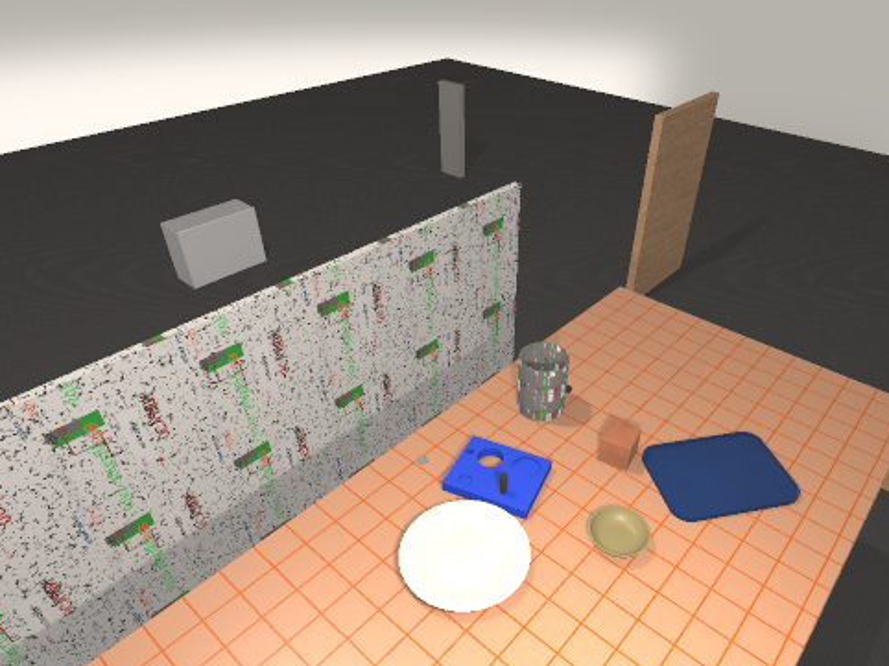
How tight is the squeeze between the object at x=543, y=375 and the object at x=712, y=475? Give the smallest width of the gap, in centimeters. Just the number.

16.5

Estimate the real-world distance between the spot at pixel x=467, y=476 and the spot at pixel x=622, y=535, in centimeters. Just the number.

25.6

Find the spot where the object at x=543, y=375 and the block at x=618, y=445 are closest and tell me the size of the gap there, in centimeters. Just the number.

10.2

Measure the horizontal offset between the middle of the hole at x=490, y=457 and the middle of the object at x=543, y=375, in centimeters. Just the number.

17.9

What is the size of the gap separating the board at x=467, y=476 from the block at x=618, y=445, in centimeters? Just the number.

8.1

